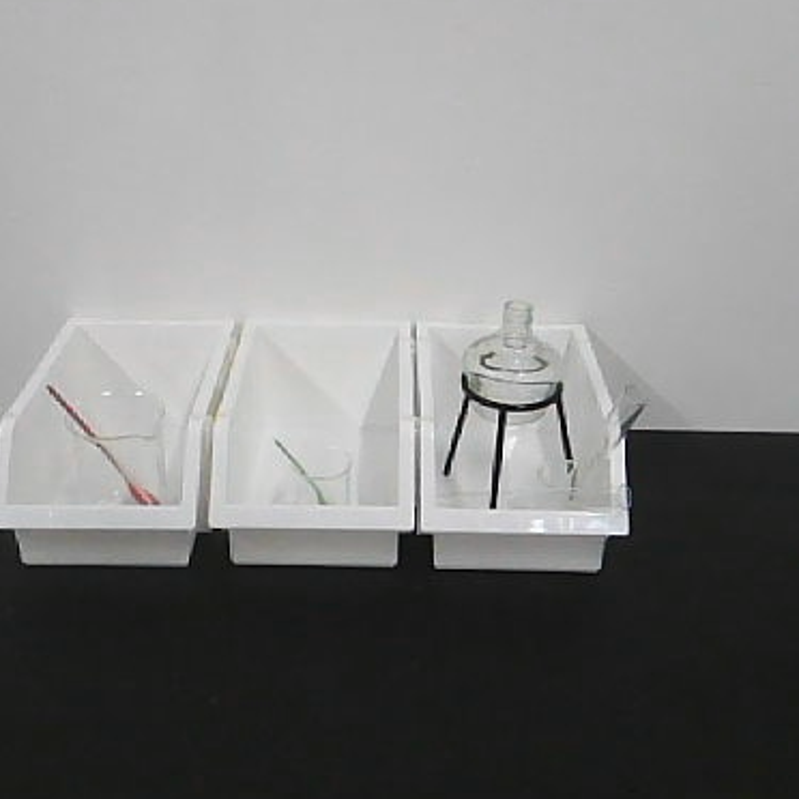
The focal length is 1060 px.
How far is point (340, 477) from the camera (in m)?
0.919
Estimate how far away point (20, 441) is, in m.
0.814
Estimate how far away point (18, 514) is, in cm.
79.5
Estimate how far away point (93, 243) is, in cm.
93.9
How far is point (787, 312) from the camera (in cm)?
96.7
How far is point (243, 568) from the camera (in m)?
0.825
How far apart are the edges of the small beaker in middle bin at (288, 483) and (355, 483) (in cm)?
5.9
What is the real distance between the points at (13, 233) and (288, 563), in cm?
38.9
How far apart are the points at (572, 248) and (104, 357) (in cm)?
43.7
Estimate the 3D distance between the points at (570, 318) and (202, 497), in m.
0.374
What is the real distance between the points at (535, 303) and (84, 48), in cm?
44.7
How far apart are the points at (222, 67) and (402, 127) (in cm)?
15.9
